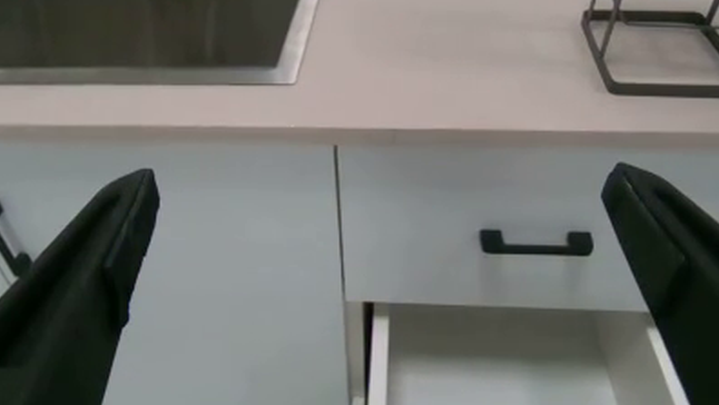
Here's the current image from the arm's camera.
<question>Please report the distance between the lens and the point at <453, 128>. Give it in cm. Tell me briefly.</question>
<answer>Approximately 49.0cm.</answer>
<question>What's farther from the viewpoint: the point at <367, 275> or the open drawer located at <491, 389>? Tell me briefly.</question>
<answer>Looks like the open drawer located at <491, 389>.</answer>
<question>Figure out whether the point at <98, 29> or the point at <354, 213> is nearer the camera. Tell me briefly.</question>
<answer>Going with the point at <354, 213>.</answer>
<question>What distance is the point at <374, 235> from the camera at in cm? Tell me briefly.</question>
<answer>58.9cm from the camera.</answer>
